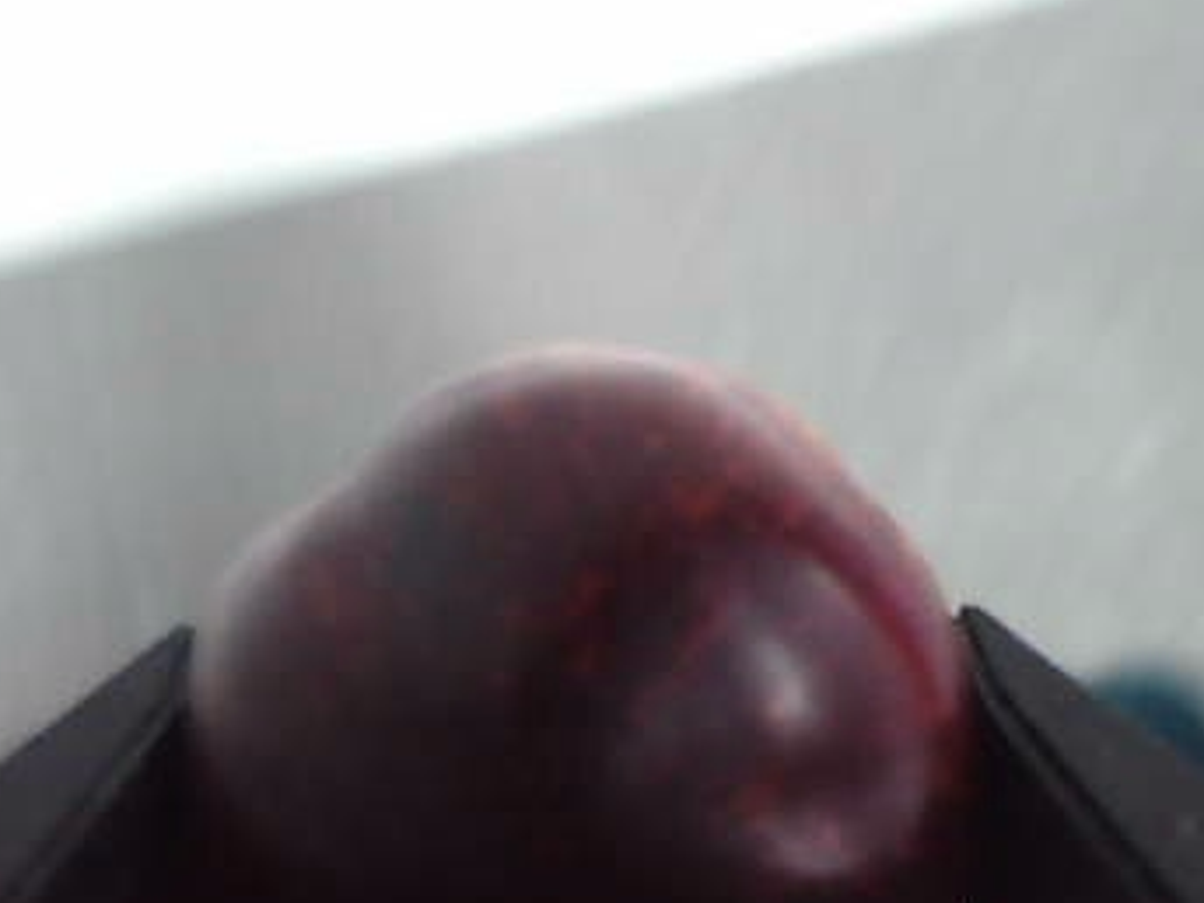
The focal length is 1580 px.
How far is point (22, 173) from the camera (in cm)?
68.5
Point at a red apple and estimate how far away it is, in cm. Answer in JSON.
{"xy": [579, 715], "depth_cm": 9.3}
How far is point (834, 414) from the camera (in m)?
0.692
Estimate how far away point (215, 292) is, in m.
0.711
